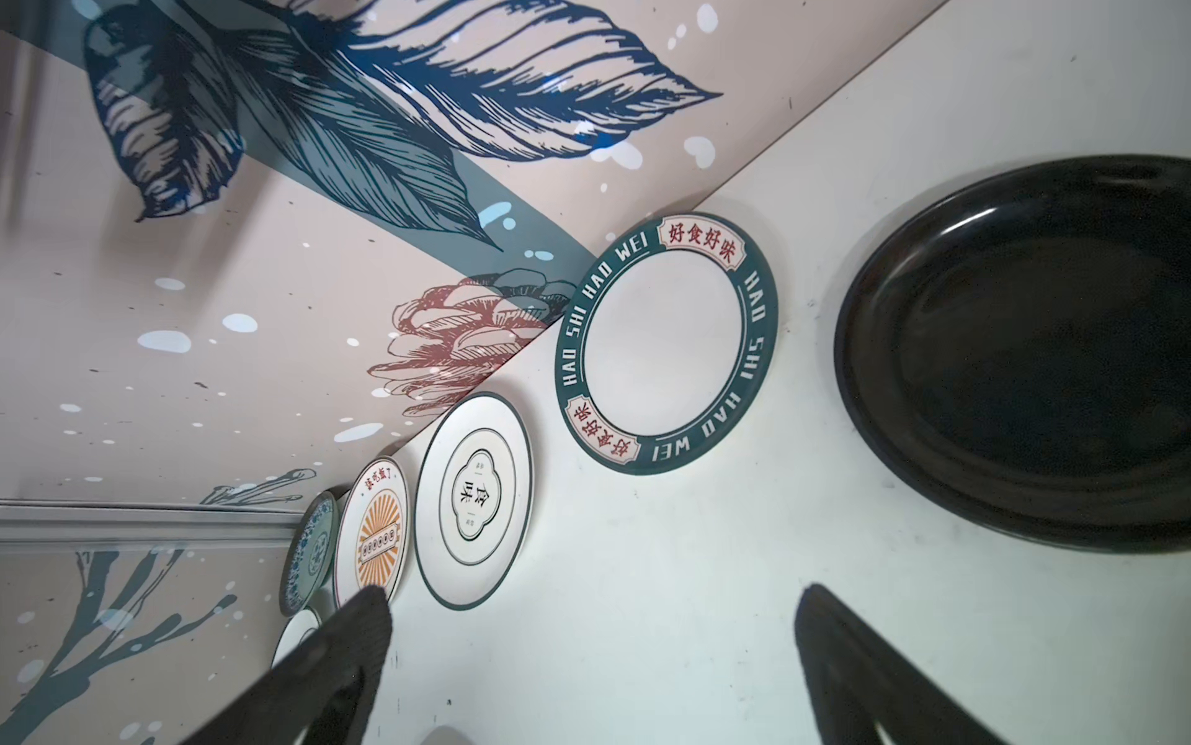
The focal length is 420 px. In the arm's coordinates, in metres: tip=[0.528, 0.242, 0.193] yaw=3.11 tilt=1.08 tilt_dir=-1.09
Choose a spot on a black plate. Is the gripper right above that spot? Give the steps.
Black plate: pixel (1031, 361)
Spot straight below the gripper: (816, 577)
Error right in the picture ≈ 0.105 m
Error up in the picture ≈ 0.080 m
Picture right, in the arm's axes = (cos(yaw), sin(yaw)) = (cos(3.11), sin(3.11)) = (-1.000, 0.032)
Picture up, in the arm's axes = (-sin(yaw), cos(yaw)) = (-0.032, -1.000)
Move = error right × picture right + error up × picture up = 0.105 × (-1.000, 0.032) + 0.080 × (-0.032, -1.000) = (-0.108, -0.077) m
Target = tip + move = (0.528, 0.242) + (-0.108, -0.077) = (0.420, 0.165) m
Length of the move = √((-0.108)² + (-0.077)²) = 0.133 m
Lined up (within 0.02 m)? 0.133 ≥ 0.02, so no
